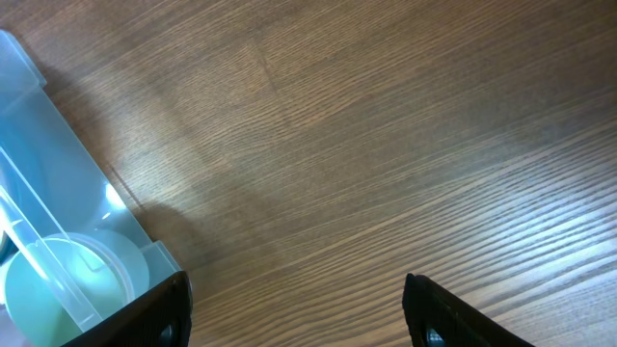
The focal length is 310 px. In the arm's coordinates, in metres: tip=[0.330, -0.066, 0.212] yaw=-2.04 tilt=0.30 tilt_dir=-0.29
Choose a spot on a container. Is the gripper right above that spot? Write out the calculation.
Container: at (69, 225)
Spot straight below the gripper: (319, 177)
Gap right in the image ≈ -0.235 m
Gap up in the image ≈ -0.044 m
Image right, in the arm's axes = (cos(yaw), sin(yaw)) = (cos(-2.04), sin(-2.04)) = (-0.452, -0.892)
Image up, in the arm's axes = (-sin(yaw), cos(yaw)) = (0.892, -0.452)
Move = gap right × image right + gap up × image up = -0.235 × (-0.452, -0.892) + (-0.044) × (0.892, -0.452) = (0.067, 0.230) m
Goal = tip + move = (0.330, -0.066) + (0.067, 0.230) = (0.397, 0.164) m
Distance to move = √(0.067² + 0.230²) = 0.240 m
Lined up (within 0.02 m)? 0.240 ≥ 0.02, so no
